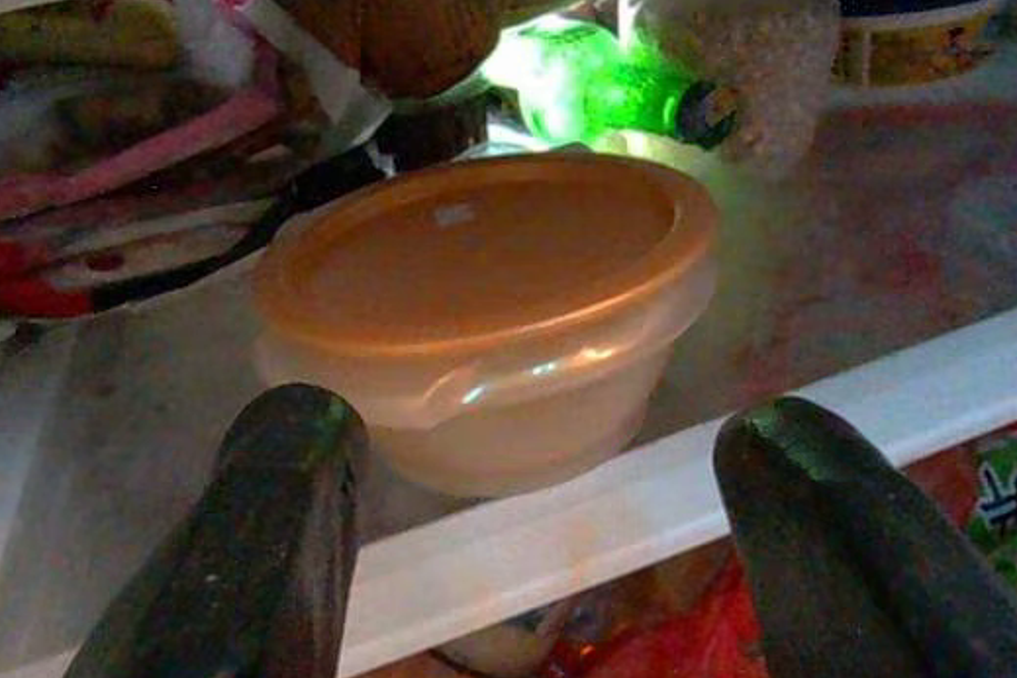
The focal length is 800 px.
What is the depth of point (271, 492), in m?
0.073
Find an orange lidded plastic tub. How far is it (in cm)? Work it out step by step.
Position in the image: (481, 320)
Edges: (258, 333), (695, 319)
Apparent size = √((695 - 258)² + (333 - 319)²) = 437 px
True size ≈ 11.1 cm
Depth = focal length × true size / apparent size = 800 × 11.1 / 437 = 20.3 cm
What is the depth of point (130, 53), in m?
0.363
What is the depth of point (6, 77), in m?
0.377
